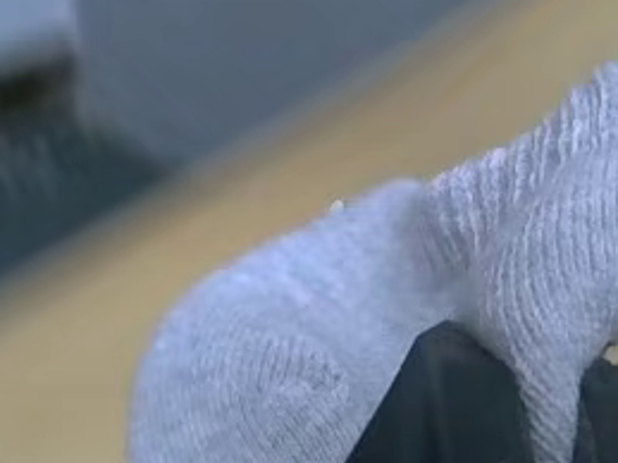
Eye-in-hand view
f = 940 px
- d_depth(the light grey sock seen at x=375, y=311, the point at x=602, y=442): 0.034 m
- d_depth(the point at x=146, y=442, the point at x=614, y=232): 0.025 m
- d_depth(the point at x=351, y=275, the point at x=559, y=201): 0.026 m
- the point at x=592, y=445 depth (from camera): 0.067 m
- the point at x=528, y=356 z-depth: 0.074 m
